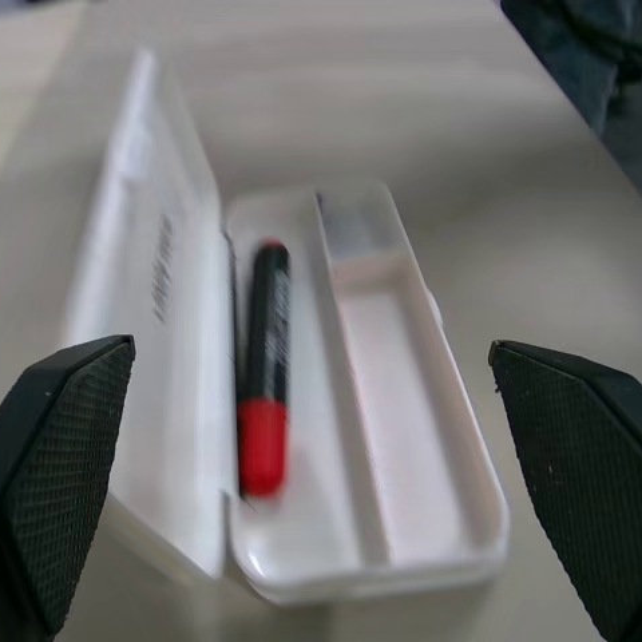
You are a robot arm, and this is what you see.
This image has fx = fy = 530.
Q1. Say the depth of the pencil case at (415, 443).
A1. 16 cm

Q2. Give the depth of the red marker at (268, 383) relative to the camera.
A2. 17 cm

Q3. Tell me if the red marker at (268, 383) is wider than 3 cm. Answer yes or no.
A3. no

